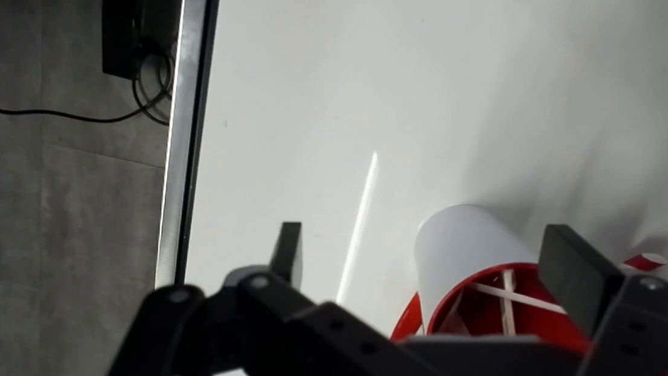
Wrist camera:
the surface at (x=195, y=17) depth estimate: 34.3 cm
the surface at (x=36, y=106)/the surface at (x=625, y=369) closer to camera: the surface at (x=625, y=369)
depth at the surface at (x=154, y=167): 125.5 cm
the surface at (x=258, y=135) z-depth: 31.7 cm
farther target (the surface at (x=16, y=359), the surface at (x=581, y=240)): the surface at (x=16, y=359)
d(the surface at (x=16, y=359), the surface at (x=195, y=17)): 168.3 cm
